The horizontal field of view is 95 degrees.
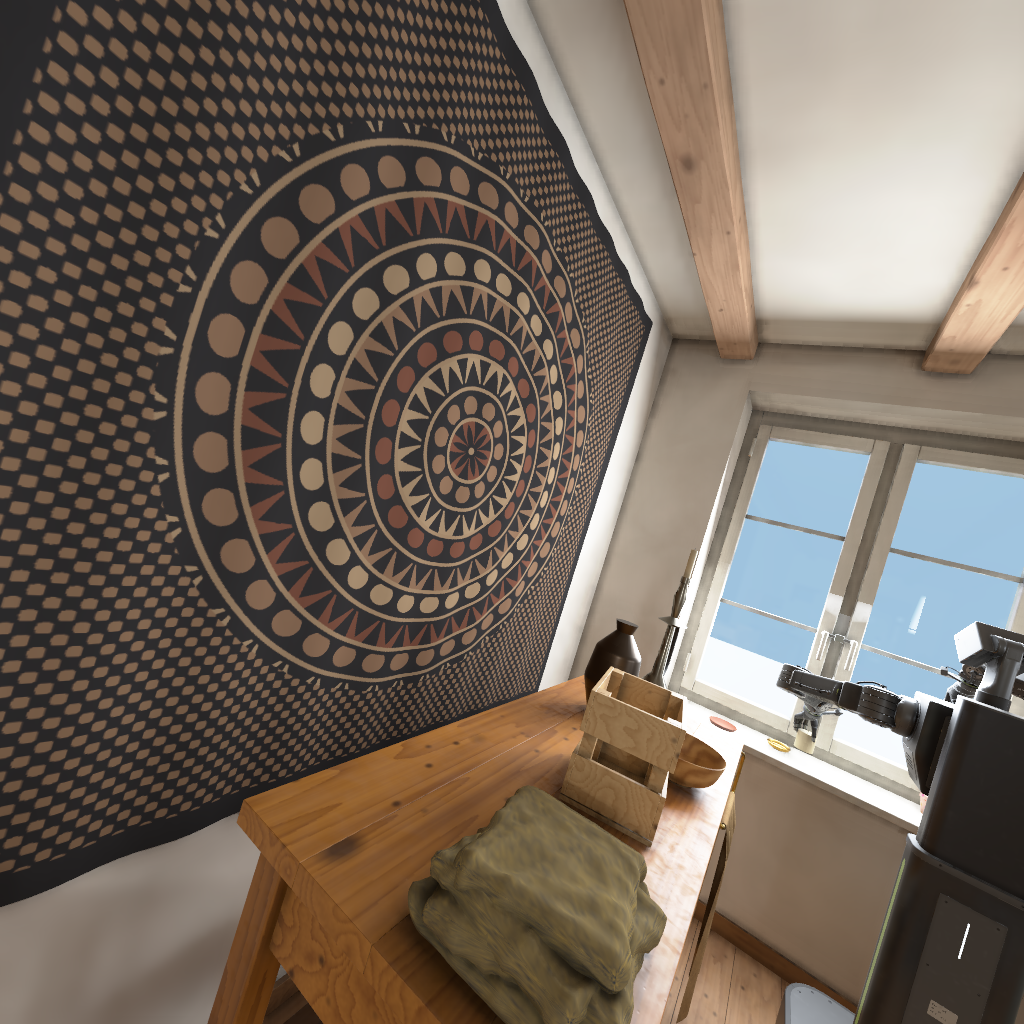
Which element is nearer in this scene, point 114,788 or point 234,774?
point 114,788

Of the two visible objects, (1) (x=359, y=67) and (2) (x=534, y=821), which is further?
(1) (x=359, y=67)

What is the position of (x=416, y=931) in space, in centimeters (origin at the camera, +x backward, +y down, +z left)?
(-54.2, 49.1, 11.2)

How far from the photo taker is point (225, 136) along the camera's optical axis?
0.632 m

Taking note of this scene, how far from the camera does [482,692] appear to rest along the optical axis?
160.8 cm

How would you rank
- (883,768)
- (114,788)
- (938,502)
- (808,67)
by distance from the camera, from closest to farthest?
(114,788) < (808,67) < (883,768) < (938,502)

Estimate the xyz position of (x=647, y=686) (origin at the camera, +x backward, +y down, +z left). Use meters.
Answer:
(-1.081, 0.407, -0.316)

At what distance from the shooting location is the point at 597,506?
2.090 metres

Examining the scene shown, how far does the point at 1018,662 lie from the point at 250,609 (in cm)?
180.8

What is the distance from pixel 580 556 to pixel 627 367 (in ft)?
2.741

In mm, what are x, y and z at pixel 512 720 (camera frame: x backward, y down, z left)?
(-1179, 531, -1)

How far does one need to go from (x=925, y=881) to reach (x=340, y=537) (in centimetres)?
153.2

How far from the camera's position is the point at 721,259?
153.5cm

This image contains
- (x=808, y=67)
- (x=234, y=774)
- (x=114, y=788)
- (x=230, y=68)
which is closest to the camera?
(x=230, y=68)

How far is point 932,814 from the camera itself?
1097mm

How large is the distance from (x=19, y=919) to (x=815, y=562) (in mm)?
12055

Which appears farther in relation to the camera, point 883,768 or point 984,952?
point 883,768

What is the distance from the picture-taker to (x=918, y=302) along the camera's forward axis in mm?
1577

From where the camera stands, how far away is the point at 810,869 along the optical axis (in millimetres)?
1743

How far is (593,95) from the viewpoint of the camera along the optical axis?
1.200 metres

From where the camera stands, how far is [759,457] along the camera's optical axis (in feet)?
7.415

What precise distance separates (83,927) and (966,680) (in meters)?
2.351

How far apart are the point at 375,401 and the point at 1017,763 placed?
5.291 feet
